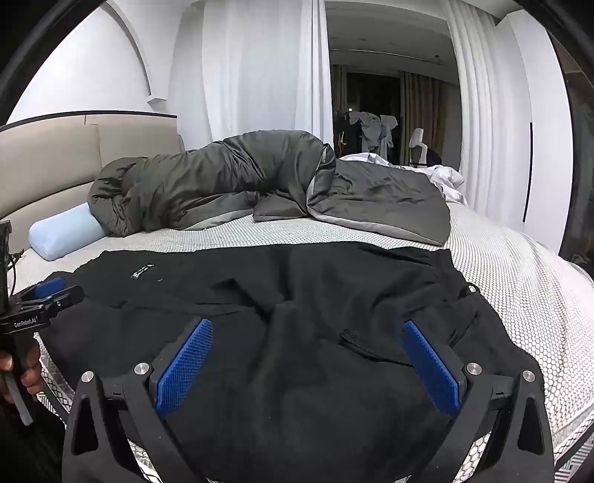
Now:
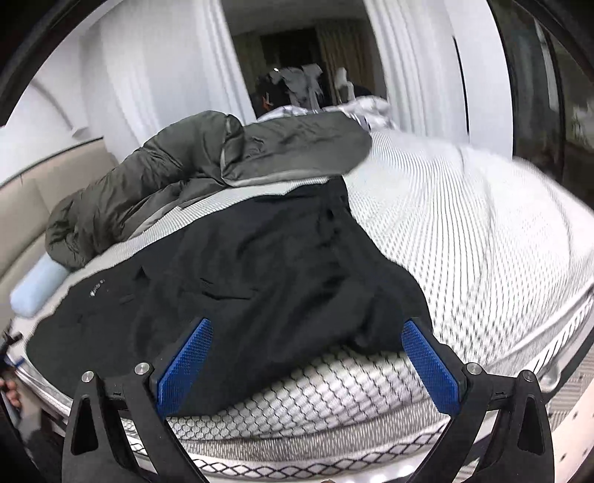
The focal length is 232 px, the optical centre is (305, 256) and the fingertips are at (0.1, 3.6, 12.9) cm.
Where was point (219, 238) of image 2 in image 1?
[340, 279]
